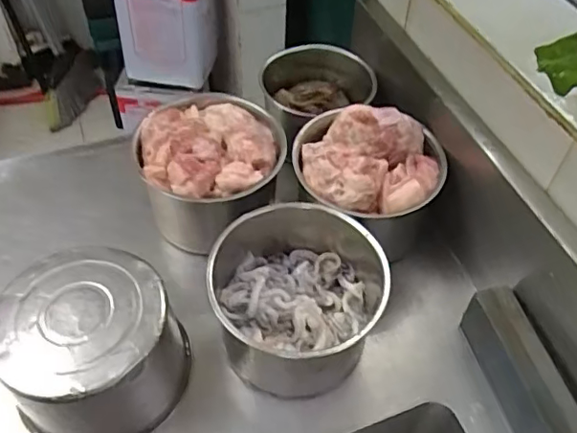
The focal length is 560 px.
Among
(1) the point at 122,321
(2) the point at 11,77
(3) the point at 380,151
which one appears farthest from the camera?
(2) the point at 11,77

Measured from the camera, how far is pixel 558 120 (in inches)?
20.85

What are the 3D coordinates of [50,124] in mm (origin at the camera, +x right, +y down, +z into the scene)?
(-1007, -391, 2397)

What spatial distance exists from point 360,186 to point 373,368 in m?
0.20

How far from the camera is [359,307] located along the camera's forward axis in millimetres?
619

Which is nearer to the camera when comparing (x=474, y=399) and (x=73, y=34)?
(x=474, y=399)

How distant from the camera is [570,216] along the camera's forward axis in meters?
0.55

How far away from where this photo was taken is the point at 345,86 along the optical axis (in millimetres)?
847

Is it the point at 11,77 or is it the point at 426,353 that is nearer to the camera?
the point at 426,353

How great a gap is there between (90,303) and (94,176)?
309mm

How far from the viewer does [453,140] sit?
78.2cm

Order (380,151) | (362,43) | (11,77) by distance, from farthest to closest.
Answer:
(11,77)
(362,43)
(380,151)

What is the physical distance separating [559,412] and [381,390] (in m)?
0.17

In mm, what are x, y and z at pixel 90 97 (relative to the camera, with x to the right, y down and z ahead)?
(-900, -542, 2574)

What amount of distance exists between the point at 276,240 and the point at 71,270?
229 millimetres

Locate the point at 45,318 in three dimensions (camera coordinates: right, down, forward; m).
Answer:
(-0.218, 0.091, 0.508)

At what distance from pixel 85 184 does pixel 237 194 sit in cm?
28.4

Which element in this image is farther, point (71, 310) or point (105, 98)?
point (105, 98)

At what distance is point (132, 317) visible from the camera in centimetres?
51.6

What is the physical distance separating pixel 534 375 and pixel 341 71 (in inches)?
20.65

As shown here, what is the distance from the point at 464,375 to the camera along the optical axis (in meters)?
0.59

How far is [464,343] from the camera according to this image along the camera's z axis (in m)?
0.61

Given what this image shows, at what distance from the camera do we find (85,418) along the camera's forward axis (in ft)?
1.70
